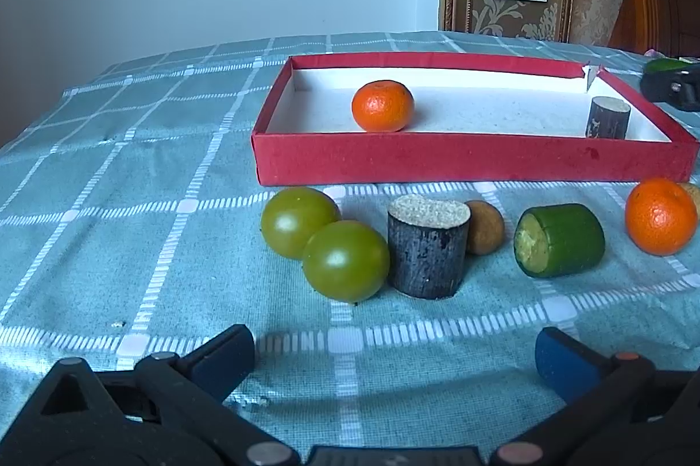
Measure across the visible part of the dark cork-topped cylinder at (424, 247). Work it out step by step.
Physical span ≈ 4.2 cm
Edge pixels: (418, 297), (431, 200)
Span in the image = √((431 − 418)² + (297 − 200)²) = 98 px
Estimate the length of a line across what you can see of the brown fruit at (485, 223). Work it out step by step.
Physical span ≈ 2.5 cm
Edge pixels: (485, 202), (485, 254)
Span in the image = 254 − 202 = 52 px
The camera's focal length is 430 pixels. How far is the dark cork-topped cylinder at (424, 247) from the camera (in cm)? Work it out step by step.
Distance from the camera = focal length × physical span / span in the image = 430 × 4.2 / 98 = 18.4 cm
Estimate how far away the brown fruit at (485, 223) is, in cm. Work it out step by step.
Distance from the camera = focal length × physical span / span in the image = 430 × 2.5 / 52 = 20.7 cm
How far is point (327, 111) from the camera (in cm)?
34.7
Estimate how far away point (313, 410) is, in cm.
13.5
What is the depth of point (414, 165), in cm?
24.8
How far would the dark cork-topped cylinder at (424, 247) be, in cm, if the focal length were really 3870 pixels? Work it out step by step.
Distance from the camera = focal length × physical span / span in the image = 3870 × 4.2 / 98 = 165.9 cm
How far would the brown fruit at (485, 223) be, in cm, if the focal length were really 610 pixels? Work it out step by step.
Distance from the camera = focal length × physical span / span in the image = 610 × 2.5 / 52 = 29.3 cm
